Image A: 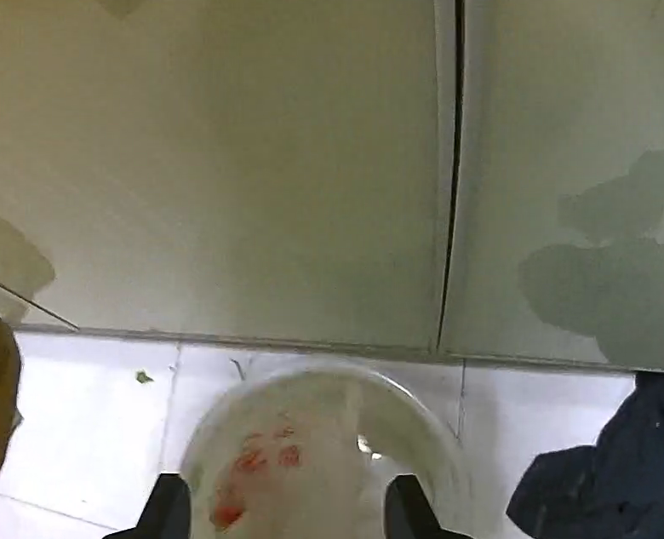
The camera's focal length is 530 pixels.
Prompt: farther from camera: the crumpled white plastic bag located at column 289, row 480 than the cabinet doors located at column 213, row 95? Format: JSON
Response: {"answer": true}

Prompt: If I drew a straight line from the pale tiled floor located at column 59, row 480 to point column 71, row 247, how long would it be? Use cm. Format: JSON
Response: {"answer_cm": 35.7}

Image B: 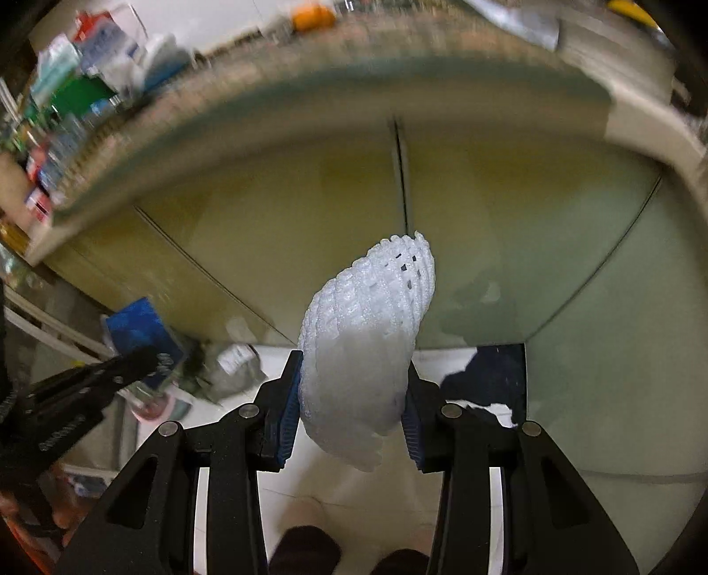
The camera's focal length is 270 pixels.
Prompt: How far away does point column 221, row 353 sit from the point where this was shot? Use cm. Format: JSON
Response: {"answer_cm": 81.4}

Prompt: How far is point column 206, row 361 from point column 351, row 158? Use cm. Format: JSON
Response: {"answer_cm": 85.3}

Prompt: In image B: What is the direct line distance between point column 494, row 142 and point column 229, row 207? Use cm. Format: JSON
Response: {"answer_cm": 24.3}

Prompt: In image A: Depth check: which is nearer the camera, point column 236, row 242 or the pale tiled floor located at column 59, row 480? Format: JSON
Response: {"answer": "point column 236, row 242"}

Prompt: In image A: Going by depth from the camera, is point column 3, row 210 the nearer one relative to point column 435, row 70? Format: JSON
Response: {"answer": false}

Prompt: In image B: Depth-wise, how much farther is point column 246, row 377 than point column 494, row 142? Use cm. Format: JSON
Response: {"answer_cm": 63.9}

